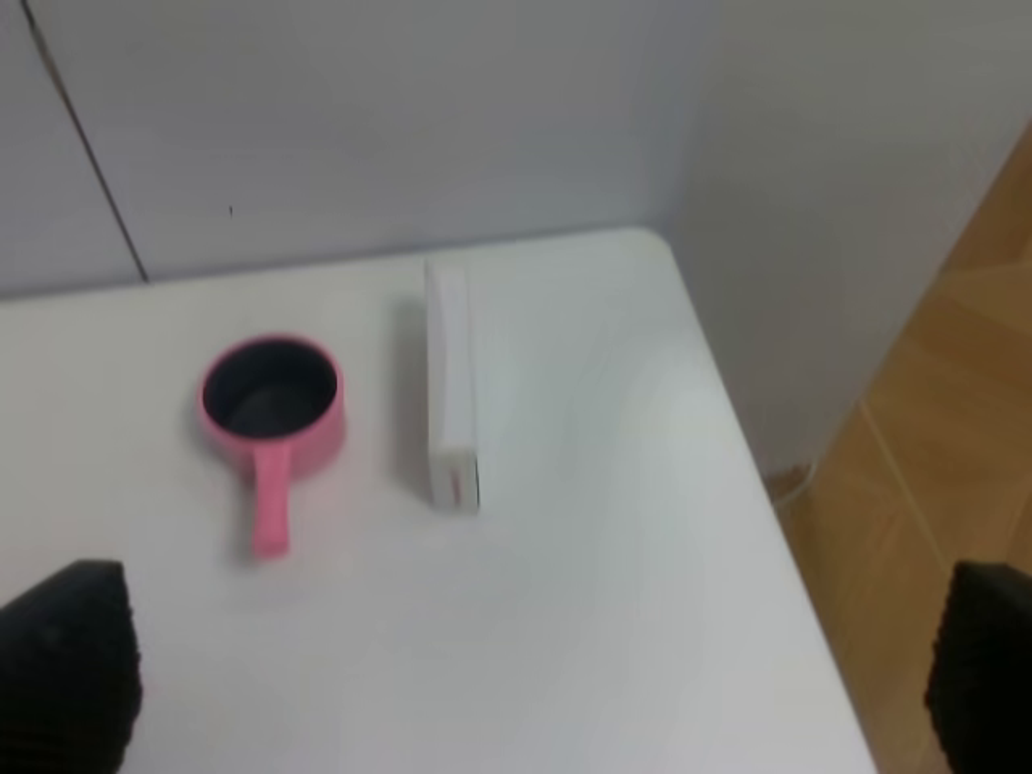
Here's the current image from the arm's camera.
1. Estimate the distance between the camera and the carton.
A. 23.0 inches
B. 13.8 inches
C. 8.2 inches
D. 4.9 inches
A
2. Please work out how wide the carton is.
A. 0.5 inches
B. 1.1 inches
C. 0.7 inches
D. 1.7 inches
B
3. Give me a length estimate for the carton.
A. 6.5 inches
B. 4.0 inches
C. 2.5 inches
A
